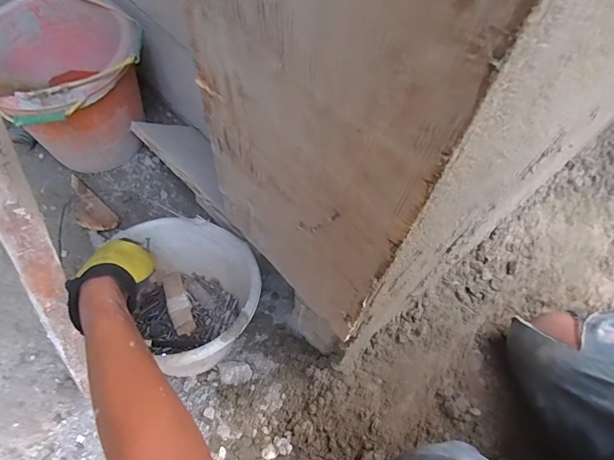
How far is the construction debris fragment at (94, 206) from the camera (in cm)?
79.8
